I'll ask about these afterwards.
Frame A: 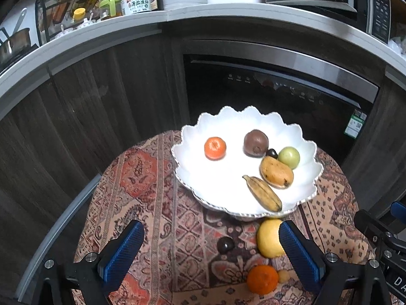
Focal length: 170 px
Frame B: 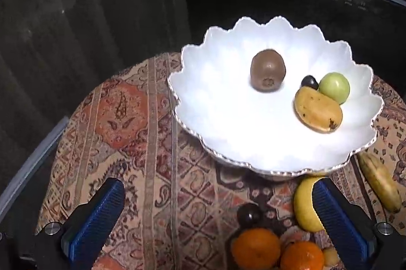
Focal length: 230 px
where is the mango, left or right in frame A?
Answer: right
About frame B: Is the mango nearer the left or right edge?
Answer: right
